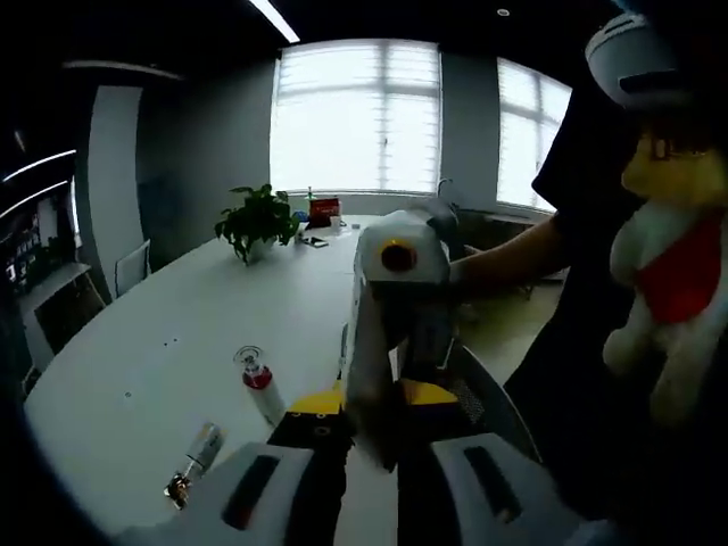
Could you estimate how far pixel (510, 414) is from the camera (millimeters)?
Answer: 198 mm.
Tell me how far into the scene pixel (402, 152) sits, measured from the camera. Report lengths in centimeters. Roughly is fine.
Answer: 223 cm.
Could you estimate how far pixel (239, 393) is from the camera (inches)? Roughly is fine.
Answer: 15 in.
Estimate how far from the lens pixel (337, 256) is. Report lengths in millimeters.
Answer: 1093 mm.
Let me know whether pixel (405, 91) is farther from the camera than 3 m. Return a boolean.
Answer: False
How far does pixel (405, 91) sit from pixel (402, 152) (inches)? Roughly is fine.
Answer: 28 in.
